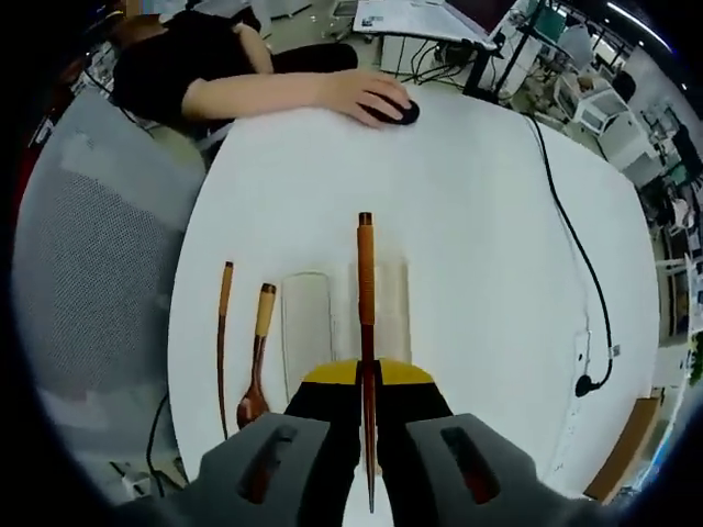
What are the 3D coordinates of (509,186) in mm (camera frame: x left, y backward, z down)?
(-215, -283, -104)

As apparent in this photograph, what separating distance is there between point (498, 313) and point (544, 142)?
1.261 feet

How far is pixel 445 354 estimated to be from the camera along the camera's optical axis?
0.714 ft

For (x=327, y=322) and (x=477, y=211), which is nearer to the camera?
(x=327, y=322)

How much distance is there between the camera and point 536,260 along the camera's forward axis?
0.250 metres

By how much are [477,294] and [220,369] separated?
0.995ft

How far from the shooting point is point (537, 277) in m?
0.244

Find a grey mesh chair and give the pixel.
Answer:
[88,242]

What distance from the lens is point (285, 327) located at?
221mm

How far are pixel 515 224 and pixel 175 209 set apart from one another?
47.9 centimetres

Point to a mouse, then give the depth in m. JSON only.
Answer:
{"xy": [409, 113], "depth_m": 0.290}

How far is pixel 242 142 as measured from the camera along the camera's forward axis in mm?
297

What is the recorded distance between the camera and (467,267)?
24.6 cm

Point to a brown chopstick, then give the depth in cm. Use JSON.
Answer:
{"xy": [365, 275], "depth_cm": 12.3}

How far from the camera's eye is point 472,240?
255 millimetres

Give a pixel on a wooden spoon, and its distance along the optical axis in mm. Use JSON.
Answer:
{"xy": [260, 368], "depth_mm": 206}

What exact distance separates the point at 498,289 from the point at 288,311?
0.236m

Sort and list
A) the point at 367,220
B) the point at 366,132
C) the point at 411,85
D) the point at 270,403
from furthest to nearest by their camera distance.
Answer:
the point at 411,85 → the point at 366,132 → the point at 270,403 → the point at 367,220

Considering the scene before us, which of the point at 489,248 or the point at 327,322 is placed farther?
the point at 489,248

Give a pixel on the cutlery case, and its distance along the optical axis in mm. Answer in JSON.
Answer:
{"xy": [307, 321], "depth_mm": 224}

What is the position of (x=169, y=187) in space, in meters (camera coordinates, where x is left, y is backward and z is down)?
(0.273, -0.231, -0.098)

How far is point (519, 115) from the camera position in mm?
345

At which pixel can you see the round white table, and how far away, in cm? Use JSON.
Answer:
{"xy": [482, 220], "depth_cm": 26.4}
